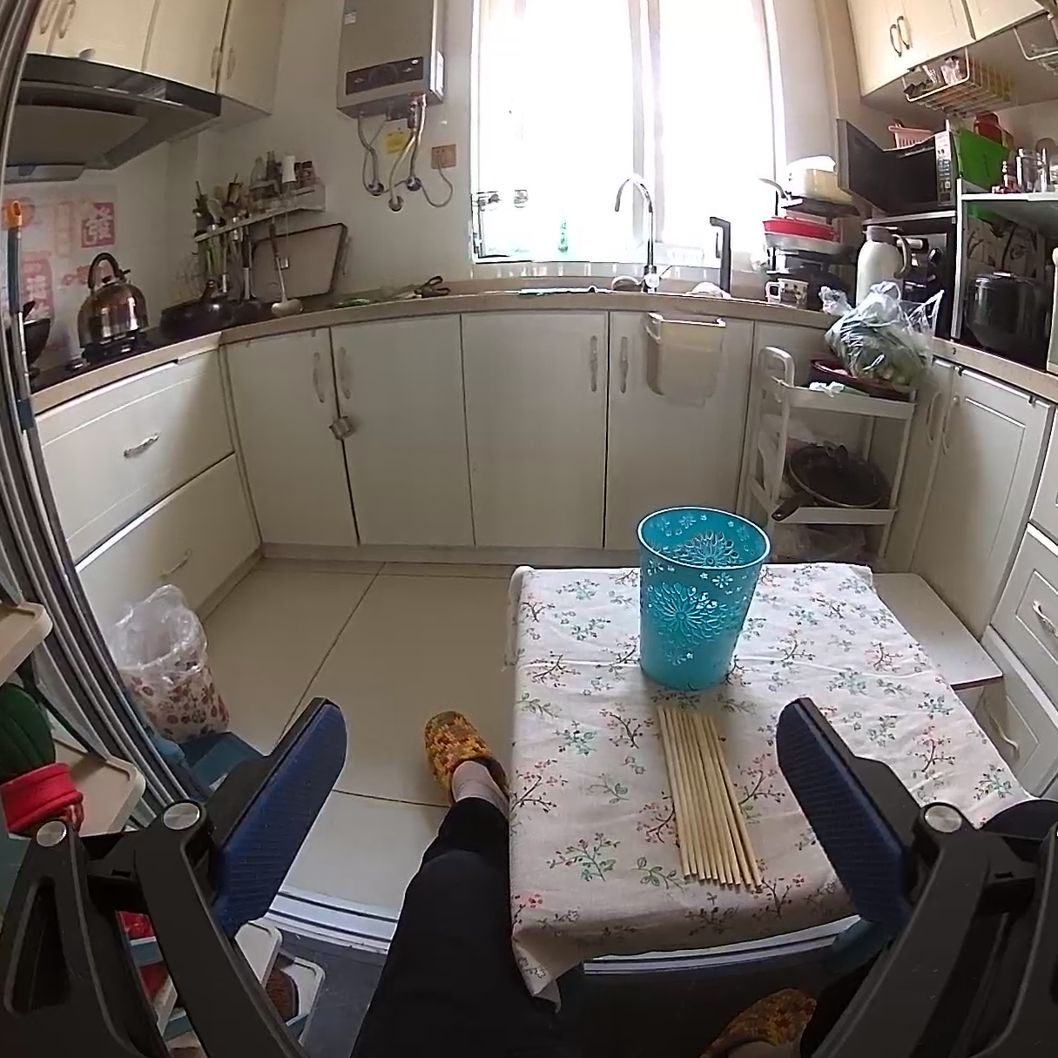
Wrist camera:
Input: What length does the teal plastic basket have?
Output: 195 mm
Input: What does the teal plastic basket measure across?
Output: 109 mm
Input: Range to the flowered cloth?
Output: 373 mm
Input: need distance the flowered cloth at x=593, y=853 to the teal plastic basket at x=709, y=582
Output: 255 mm
